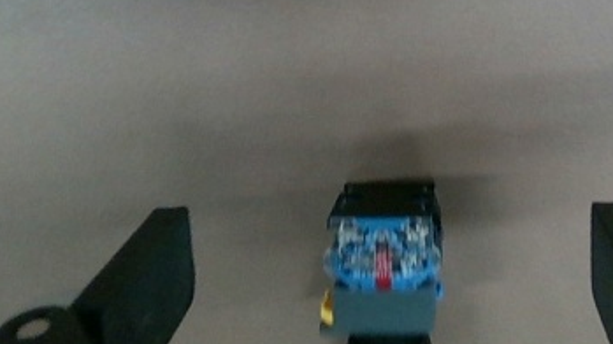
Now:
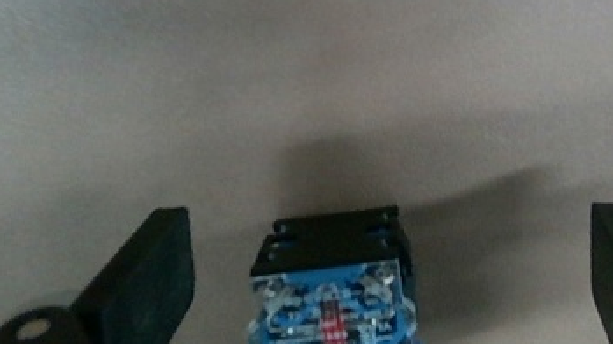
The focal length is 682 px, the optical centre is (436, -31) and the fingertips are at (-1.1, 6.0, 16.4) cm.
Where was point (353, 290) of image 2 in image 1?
[399, 236]
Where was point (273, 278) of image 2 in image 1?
[345, 219]
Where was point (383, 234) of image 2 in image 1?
[423, 200]
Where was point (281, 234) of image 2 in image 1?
[349, 193]
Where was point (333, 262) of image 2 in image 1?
[386, 213]
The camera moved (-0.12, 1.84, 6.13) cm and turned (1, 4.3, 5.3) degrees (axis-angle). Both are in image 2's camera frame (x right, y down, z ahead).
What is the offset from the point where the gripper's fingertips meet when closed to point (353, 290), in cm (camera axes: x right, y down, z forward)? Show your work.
In image 1: (399, 236)
Lens distortion: small
With the camera's turn undone = (399, 236) rotated by (-1, -4.3, -5.3) degrees = (373, 256)
Disparity in y = 256 - 290 = -34 px
Pixels from centre = 256 - (-31) = 287 px
Depth = (focal length * move down - pixels from centre * move ahead) / disparity = (682 * 1.84 - 287 * 6.13) / (-34) = (1254.88 - 1759.31) / (-34) = -504.43 / (-34) = 14.8 cm
Right of the camera = (x - centre x) * depth / focal length = (353 - 436) * 14.8 / 682 = -1.8 cm
Down from the camera = (y - centre y) * depth / focal length = (290 - (-31)) * 14.8 / 682 = 7.0 cm
Offset = (right, down, depth) - fingertips = (-1.8, 7.0, 14.8) - (-1.1, 6.0, 16.4) = (-0.7, 1.0, -1.6) cm
Between the fingers? yes
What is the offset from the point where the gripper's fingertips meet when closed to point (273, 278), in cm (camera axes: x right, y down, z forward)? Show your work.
In image 1: (345, 219)
Lens distortion: small
With the camera's turn undone = (345, 219) rotated by (-1, -4.3, -5.3) degrees = (316, 245)
Disparity in x = 316 - 273 = 43 px
Pixels from centre = 316 - 436 = -120 px
Depth = (focal length * move right - pixels from centre * move ahead) / disparity = (682 * (-0.12) - (-120) * 6.13) / 43 = (-81.84 - (-735.6)) / 43 = 653.76 / 43 = 15.2 cm
Right of the camera = (x - centre x) * depth / focal length = (273 - 436) * 15.2 / 682 = -3.6 cm
Down from the camera = (y - centre y) * depth / focal length = (278 - (-31)) * 15.2 / 682 = 6.9 cm
Offset = (right, down, depth) - fingertips = (-3.6, 6.9, 15.2) - (-1.1, 6.0, 16.4) = (-2.5, 0.9, -1.2) cm
Between the fingers? maybe
